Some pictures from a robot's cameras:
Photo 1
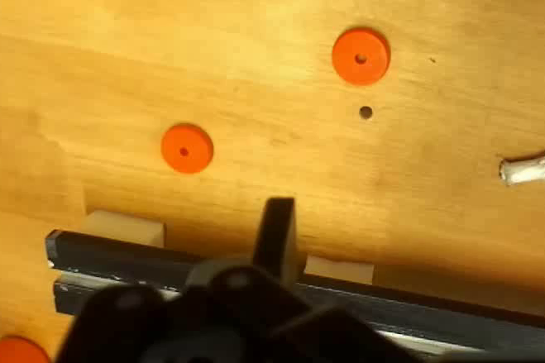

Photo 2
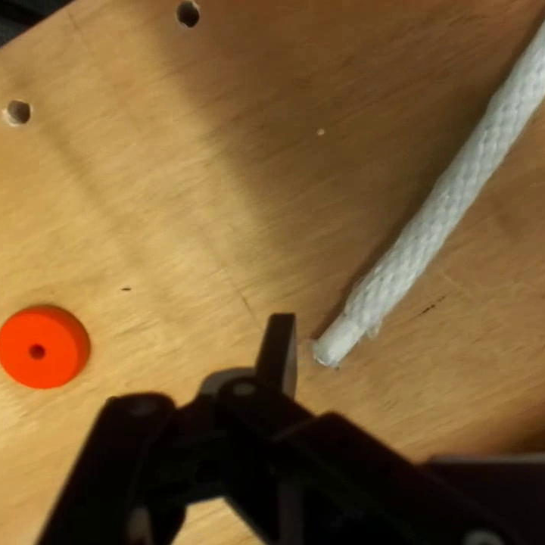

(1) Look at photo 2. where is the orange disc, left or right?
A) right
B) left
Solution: B
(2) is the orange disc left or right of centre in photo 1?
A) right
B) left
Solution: A
